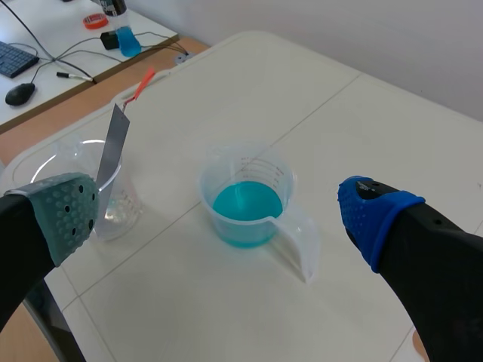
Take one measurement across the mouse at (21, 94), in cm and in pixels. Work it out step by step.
Actual size: about 6.0 cm
Opposite edges: (15, 86), (26, 102)
Size in the image = sqrt((26 - 15)^2 + (102 - 86)^2) = 19 px
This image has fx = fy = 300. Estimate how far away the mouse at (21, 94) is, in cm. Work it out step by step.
Depth = focal length * actual size / size in the image = 300 * 6.0 / 19 = 94.7 cm
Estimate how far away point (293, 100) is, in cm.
48.6
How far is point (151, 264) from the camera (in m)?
0.336
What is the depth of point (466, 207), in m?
0.351
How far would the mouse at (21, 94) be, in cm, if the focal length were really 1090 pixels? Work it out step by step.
Depth = focal length * actual size / size in the image = 1090 * 6.0 / 19 = 344.2 cm
